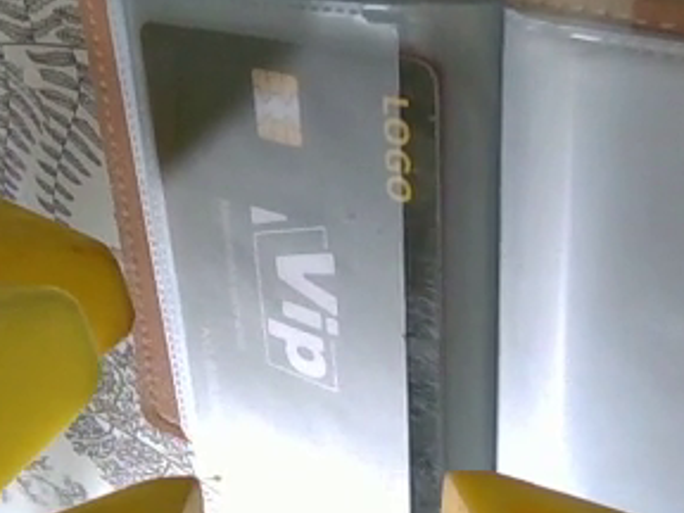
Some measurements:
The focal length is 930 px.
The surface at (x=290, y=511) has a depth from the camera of 18 cm.
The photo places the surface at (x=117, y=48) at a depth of 16 cm.
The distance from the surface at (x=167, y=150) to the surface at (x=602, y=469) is 8 cm.
